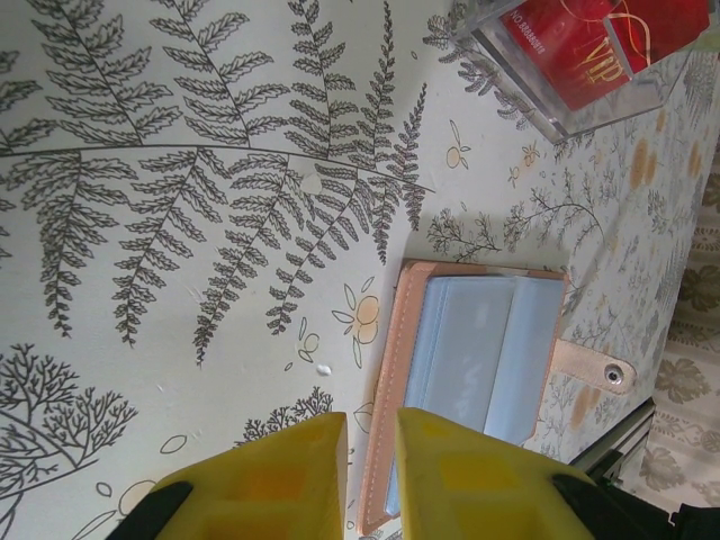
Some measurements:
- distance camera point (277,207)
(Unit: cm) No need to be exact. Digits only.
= 12
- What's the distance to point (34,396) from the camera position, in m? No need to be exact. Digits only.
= 0.08
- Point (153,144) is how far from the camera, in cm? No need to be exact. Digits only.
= 9
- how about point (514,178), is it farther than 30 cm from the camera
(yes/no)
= no
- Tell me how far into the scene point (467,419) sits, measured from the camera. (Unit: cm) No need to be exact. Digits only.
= 20
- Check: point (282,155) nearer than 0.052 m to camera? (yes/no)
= no
